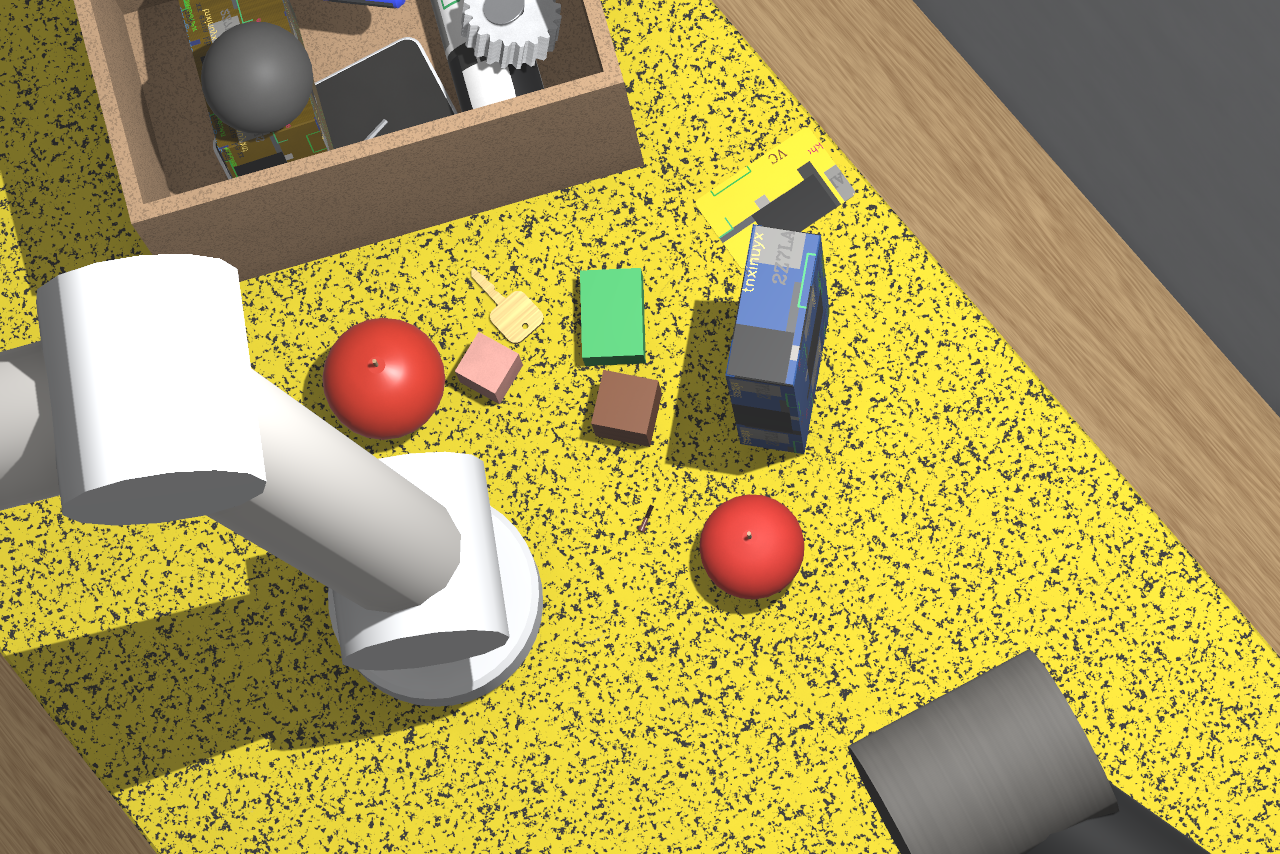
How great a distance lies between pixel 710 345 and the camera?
264.3 centimetres

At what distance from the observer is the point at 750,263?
247.0 centimetres

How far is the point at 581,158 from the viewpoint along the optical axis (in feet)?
8.61

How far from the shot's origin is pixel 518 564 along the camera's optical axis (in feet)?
8.48

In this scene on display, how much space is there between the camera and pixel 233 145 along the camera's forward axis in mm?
2582

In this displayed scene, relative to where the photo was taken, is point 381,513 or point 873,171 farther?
point 873,171

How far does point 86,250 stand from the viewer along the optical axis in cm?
268.6

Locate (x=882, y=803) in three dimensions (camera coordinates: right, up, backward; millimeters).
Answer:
(118, -184, -2094)

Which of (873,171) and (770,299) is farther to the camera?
(873,171)

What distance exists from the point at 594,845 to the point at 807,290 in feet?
1.22

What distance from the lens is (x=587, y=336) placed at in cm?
262.8

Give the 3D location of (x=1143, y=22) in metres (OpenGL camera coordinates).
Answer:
(0.348, 0.280, -2.964)

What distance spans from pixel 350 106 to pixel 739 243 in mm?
259

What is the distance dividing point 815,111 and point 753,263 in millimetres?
1066

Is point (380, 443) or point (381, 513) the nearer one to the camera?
point (381, 513)

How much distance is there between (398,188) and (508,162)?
0.07m

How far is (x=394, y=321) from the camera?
8.553ft
